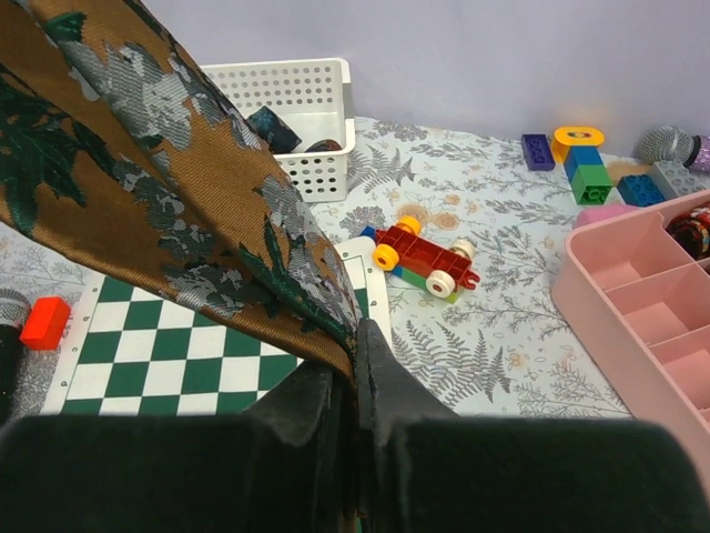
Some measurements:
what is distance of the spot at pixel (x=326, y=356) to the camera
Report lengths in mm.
105 millimeters.

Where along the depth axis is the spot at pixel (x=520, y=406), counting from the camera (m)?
0.436 meters.

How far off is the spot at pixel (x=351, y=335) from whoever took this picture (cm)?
12.2 centimeters.

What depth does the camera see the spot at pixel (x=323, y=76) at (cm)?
67.6 centimeters.

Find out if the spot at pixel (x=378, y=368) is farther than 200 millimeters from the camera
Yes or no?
No.

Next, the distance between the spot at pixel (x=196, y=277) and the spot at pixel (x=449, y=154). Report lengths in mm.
606 millimeters.

